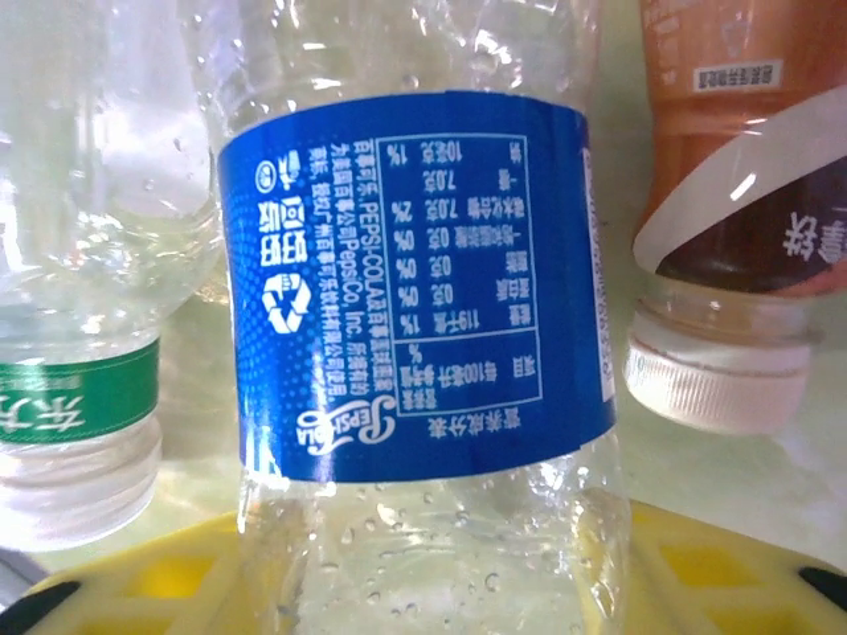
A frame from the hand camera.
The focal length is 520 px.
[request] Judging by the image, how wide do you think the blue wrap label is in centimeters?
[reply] 5.2 cm.
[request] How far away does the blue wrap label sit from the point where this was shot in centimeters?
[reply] 6.3 cm.
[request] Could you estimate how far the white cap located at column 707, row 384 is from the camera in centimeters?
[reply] 9.3 cm.
